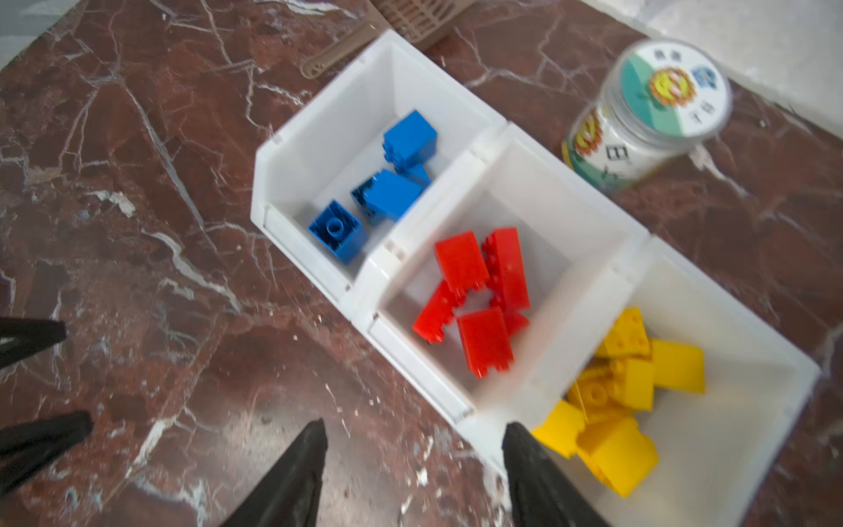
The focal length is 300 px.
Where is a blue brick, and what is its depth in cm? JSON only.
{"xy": [338, 229], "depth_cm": 25.0}
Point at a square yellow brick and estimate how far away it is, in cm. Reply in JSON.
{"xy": [677, 359], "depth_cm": 22.6}
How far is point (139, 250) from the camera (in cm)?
28.2
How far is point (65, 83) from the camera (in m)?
0.323
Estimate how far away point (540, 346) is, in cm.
19.6
